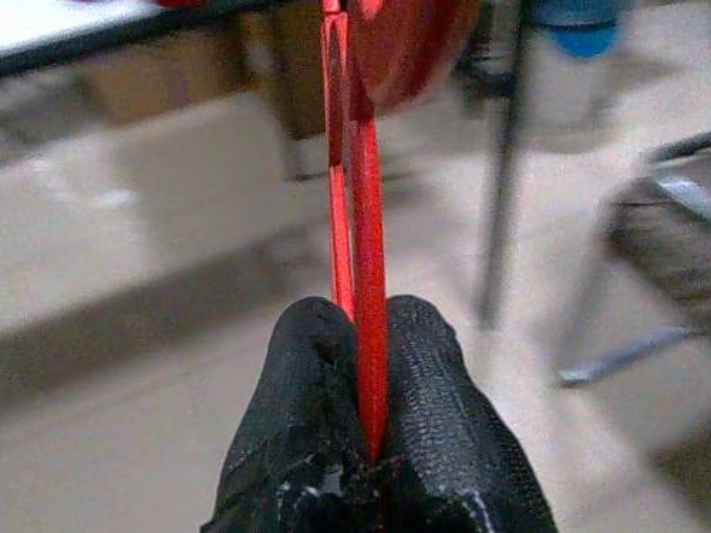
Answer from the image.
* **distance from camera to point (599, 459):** 0.909 meters.
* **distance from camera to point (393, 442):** 0.064 meters.
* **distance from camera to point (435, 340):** 0.077 meters.
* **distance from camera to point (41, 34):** 0.480 meters.
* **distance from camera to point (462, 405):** 0.065 meters.
